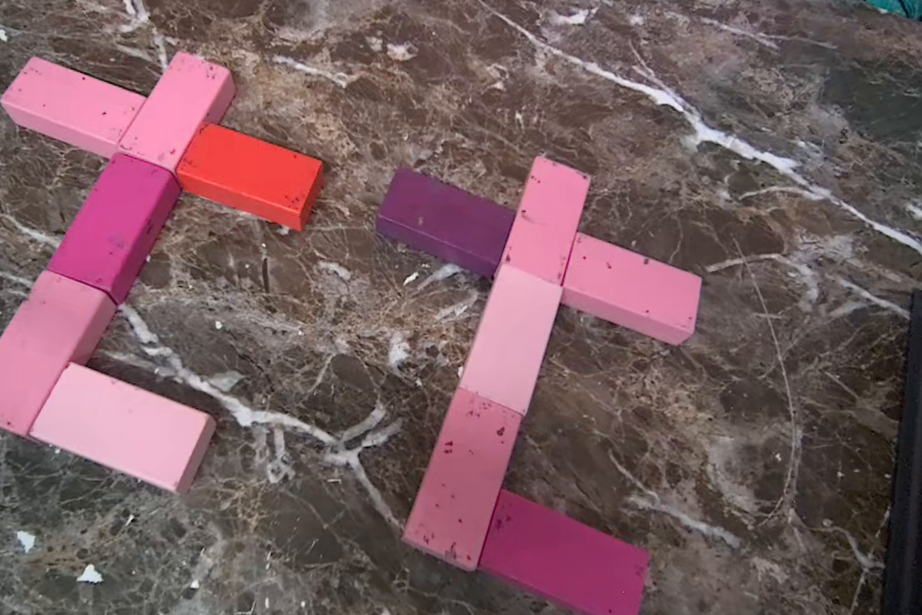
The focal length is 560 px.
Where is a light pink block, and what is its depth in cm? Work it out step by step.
Position in the image: (109, 421)
Edges: (48, 398), (202, 457)
Apparent span = √((202 - 48)² + (457 - 398)²) = 165 px
Real span ≈ 6.3 cm
Depth = focal length × real span / apparent span = 560 × 6.3 / 165 = 21.4 cm
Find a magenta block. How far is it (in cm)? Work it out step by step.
Position in the image: (546, 553)
Edges: (489, 527), (642, 595)
Apparent span = √((642 - 489)² + (595 - 527)²) = 167 px
Real span ≈ 6.1 cm
Depth = focal length × real span / apparent span = 560 × 6.1 / 167 = 20.5 cm
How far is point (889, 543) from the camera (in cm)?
23.7
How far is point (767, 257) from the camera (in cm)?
28.1
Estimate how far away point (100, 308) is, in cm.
23.2
